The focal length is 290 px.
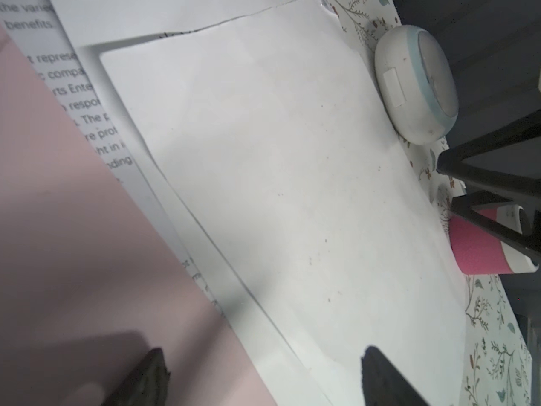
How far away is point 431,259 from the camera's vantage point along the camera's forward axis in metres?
0.265

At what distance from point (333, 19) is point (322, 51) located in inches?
1.77

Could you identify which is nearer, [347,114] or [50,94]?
[50,94]

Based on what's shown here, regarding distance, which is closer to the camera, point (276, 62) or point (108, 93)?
point (108, 93)

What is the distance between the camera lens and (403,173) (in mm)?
263

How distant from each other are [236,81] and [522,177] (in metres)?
0.180

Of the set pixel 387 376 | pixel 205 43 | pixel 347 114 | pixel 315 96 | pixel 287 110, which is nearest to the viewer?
pixel 387 376

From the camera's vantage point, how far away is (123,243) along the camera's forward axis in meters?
0.097

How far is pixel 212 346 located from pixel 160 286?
0.031 meters

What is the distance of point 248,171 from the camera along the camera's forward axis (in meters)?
0.142

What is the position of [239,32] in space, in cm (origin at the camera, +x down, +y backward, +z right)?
(-8.8, -15.8, -1.7)

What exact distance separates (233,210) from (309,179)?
5.9cm

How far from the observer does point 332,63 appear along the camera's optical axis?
0.724 ft

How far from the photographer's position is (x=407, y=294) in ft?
0.730

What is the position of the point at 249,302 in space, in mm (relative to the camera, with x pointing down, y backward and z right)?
(41, -127, -9)

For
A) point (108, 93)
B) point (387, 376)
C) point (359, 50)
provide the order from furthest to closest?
point (359, 50)
point (108, 93)
point (387, 376)

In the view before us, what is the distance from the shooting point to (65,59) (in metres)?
0.097

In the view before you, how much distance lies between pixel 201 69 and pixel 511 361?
0.456 m

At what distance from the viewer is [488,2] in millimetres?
356

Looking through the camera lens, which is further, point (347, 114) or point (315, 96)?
point (347, 114)

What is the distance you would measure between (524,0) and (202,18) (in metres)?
0.403

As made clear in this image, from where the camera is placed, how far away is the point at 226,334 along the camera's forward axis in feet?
0.383

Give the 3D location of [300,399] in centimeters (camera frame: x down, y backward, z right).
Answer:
(8.5, -13.5, 1.4)
